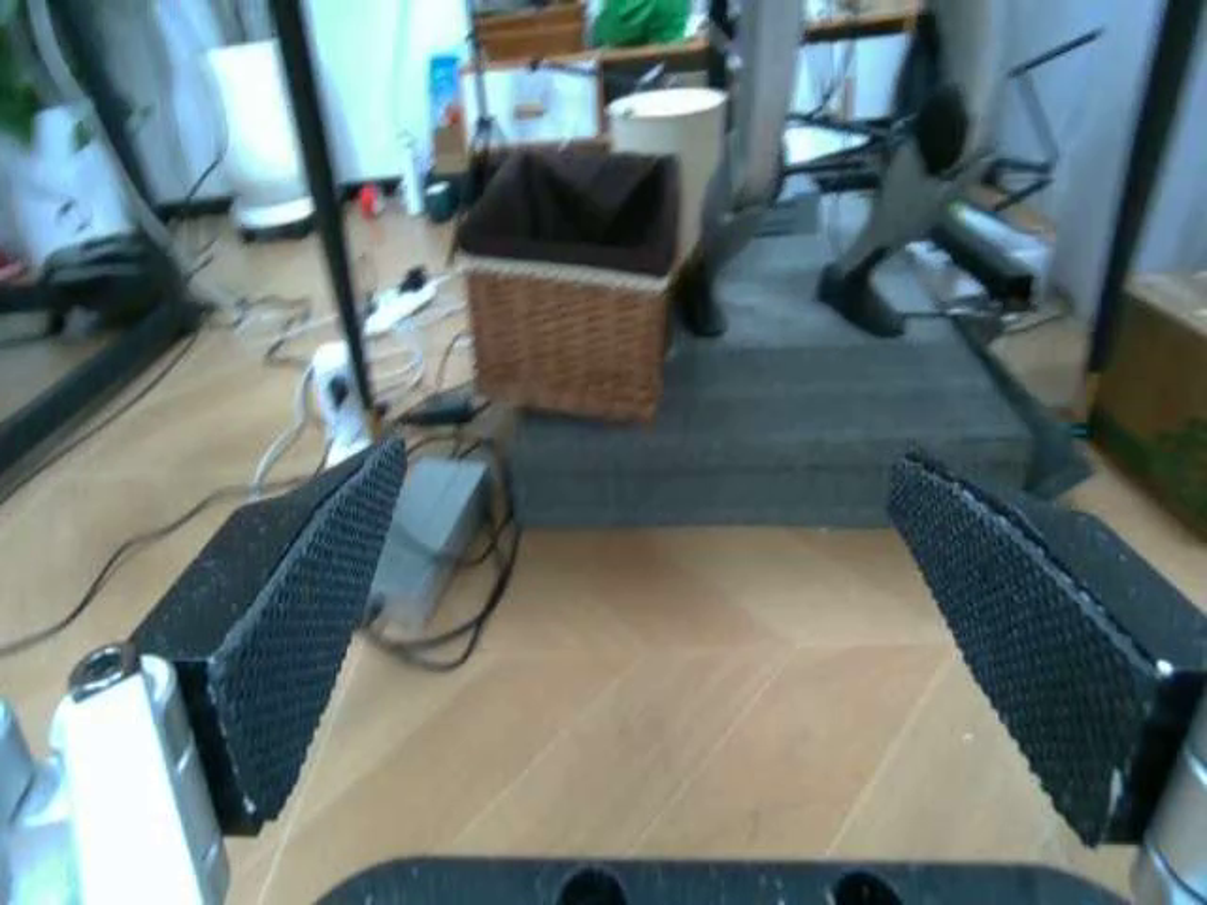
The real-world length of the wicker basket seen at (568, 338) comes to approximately 292 mm.
